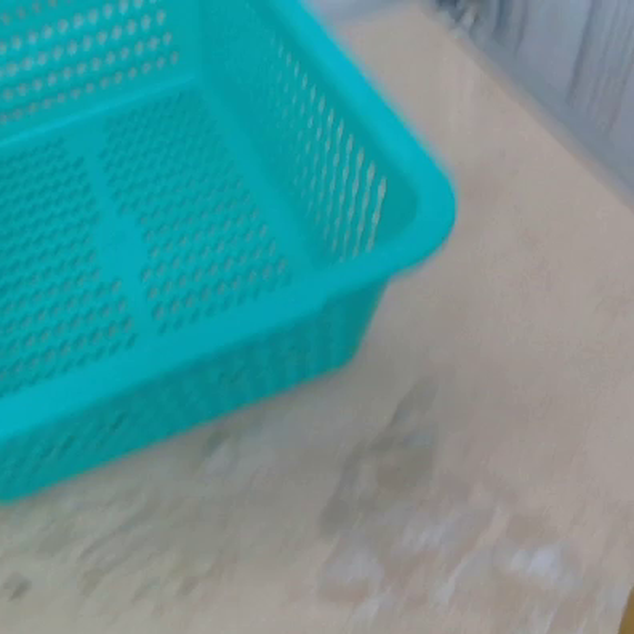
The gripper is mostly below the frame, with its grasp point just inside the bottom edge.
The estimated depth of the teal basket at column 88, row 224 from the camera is 0.389 meters.
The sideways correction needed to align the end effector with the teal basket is 0.134 meters left.
